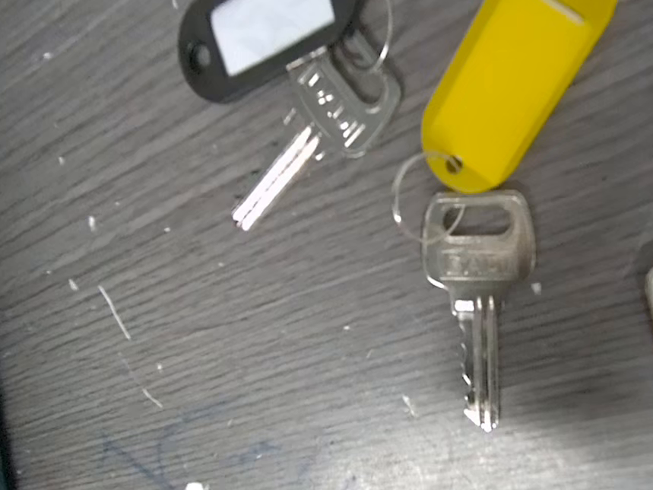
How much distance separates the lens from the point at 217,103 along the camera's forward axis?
134mm

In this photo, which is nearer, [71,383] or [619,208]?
[619,208]

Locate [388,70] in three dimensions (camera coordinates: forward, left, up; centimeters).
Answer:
(11.4, -1.4, 3.5)

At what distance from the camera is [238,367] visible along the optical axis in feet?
0.497

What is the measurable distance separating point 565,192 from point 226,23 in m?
0.084

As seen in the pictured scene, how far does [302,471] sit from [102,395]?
7.4 centimetres

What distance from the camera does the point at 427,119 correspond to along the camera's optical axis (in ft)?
0.357

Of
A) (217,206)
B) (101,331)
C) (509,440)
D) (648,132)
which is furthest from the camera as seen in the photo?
(101,331)

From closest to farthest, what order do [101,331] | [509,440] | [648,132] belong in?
1. [648,132]
2. [509,440]
3. [101,331]

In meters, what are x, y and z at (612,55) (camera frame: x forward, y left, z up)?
(0.093, -0.055, 0.034)

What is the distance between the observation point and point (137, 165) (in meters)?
0.154

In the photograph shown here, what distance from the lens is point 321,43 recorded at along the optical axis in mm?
116

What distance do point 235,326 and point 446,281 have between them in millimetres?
64

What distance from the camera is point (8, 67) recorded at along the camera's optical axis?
0.169m

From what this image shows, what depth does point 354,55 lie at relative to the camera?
0.117m

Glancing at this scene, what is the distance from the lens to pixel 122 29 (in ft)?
0.483

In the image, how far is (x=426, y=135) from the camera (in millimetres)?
109

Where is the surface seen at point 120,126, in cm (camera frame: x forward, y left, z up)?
(15.4, 5.3, 2.8)

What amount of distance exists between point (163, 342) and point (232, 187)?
0.053m

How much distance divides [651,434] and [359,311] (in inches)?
2.89

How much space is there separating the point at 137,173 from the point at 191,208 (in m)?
0.018

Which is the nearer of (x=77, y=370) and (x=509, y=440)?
(x=509, y=440)

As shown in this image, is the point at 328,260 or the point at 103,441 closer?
the point at 328,260
